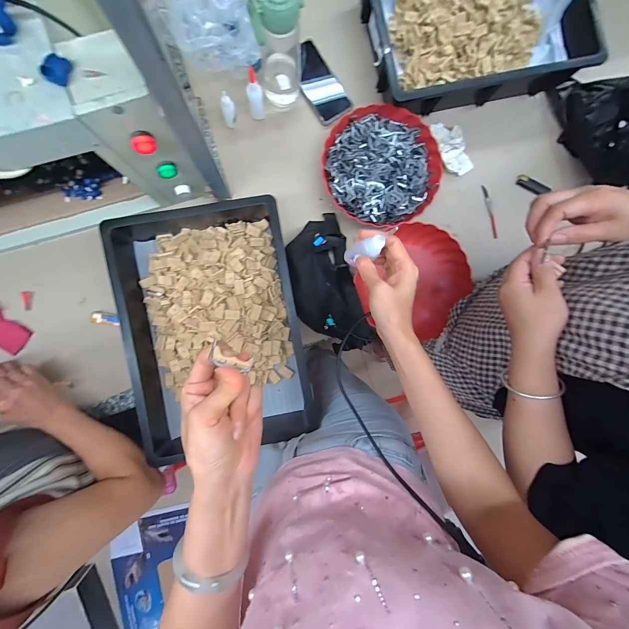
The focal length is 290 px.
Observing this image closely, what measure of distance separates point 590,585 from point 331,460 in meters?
0.26

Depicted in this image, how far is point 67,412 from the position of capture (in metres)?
0.53

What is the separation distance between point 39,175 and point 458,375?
886mm

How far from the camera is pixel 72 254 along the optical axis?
594mm

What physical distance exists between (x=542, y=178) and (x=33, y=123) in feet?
3.01

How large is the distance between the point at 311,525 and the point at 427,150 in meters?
0.69

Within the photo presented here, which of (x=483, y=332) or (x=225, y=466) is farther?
(x=483, y=332)

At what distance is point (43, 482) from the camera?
0.45m

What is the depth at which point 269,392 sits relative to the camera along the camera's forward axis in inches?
24.47

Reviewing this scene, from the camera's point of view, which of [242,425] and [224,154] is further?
[224,154]

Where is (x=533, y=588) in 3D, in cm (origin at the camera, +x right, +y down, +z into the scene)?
(16.2, 20.3, 21.5)

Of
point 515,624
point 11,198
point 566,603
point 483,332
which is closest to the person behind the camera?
point 515,624

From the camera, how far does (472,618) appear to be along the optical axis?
6.72 inches

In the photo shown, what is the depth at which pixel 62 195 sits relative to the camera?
0.58 m

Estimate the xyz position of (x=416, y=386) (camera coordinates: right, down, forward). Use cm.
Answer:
(12.0, 8.4, 34.2)

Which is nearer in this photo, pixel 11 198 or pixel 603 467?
pixel 603 467

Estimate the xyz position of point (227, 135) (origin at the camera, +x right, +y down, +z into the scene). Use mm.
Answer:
(-185, -383, 620)

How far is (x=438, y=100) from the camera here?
596 millimetres

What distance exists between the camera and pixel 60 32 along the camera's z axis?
34.0cm

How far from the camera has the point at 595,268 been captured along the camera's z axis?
0.38 m

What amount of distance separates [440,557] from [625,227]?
37.4 cm

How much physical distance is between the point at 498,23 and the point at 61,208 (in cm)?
97.1

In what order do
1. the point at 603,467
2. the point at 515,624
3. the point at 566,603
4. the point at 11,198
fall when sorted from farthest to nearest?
1. the point at 11,198
2. the point at 603,467
3. the point at 566,603
4. the point at 515,624
